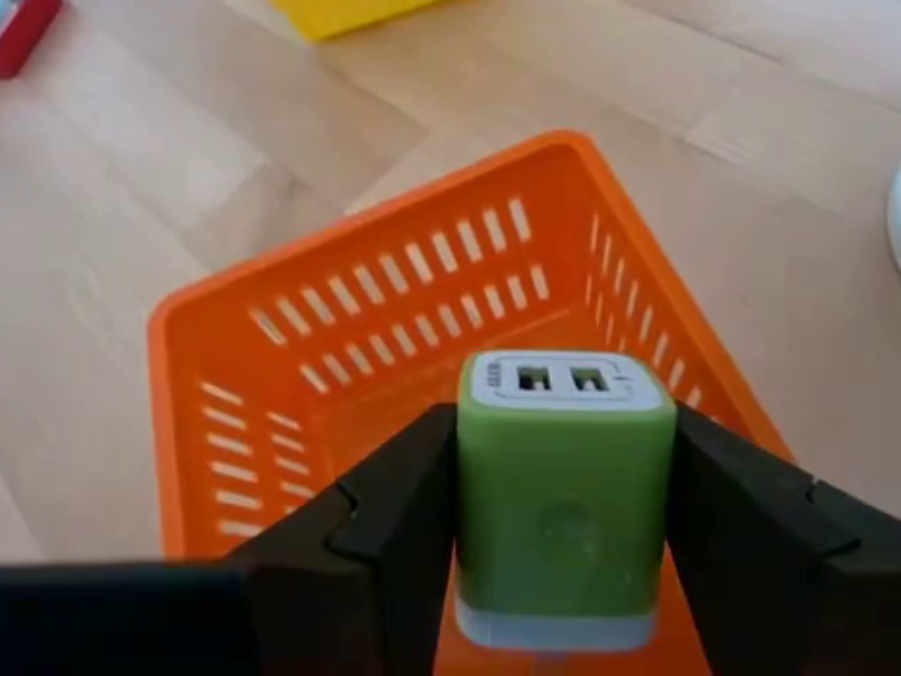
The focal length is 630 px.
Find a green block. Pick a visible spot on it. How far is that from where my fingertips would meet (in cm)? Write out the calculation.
Where the fingertips would meet: pixel (565, 431), depth ≈ 10.9 cm
Green block: pixel (562, 487), depth ≈ 8.7 cm
Forward = object depth - fingertip depth = 8.7 - 10.9 = -2.2 cm
Right of the fingertips ≈ -0.2 cm
Down from the fingertips ≈ 0.4 cm
Distance = √(forward² + right² + down²) = √((-2.2)² + (-0.2)² + 0.4²) = 2.2 cm
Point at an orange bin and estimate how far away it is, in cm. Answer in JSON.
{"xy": [274, 367], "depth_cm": 16.7}
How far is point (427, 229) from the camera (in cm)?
15.2
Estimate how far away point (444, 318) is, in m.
0.19
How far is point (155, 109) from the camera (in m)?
0.28
